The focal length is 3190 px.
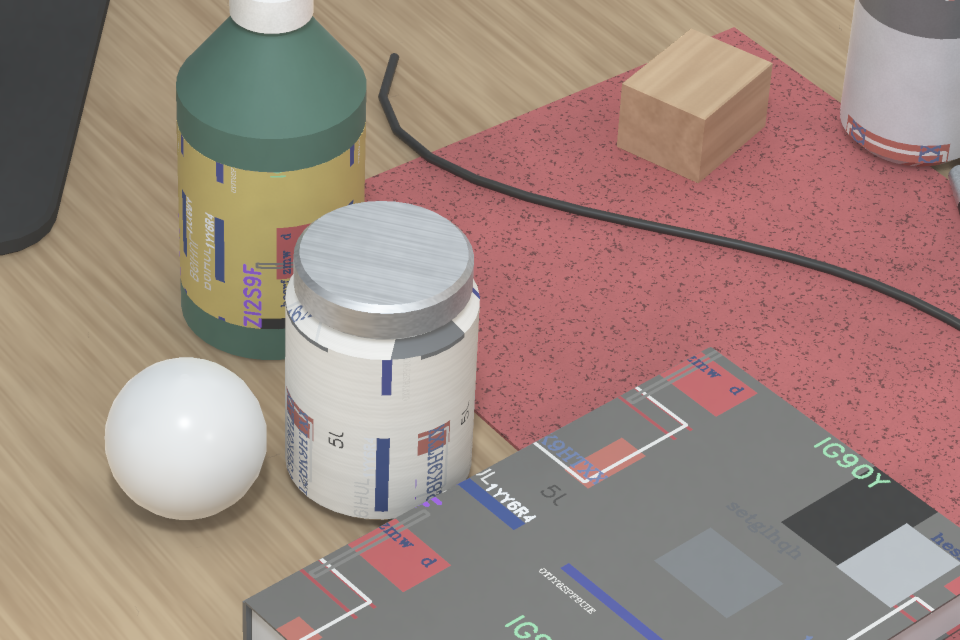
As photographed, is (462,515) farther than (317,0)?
No

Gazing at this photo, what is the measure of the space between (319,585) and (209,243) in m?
0.158

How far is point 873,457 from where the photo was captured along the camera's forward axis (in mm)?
1167

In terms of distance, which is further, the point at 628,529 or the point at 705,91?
the point at 705,91

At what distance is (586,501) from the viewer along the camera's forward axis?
1.113 m

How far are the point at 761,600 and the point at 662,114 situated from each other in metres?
0.274

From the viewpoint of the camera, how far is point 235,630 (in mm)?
1087

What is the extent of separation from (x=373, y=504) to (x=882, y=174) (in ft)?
0.982

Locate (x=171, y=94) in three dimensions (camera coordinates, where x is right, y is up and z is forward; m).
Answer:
(-0.128, 0.094, 1.330)

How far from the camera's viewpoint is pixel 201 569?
3.641 feet

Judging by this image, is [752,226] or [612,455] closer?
[612,455]

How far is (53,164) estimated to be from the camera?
1.272 m

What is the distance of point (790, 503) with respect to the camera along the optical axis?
1.116 m

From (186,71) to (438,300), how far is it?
14.7 centimetres

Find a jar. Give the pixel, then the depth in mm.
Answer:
(380, 359), 1078 mm

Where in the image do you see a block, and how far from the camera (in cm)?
(694, 105), 127.9 cm

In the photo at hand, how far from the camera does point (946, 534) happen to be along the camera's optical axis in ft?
3.633

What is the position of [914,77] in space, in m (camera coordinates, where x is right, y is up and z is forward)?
(0.173, 0.097, 1.275)

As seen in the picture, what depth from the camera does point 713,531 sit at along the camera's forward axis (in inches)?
43.45
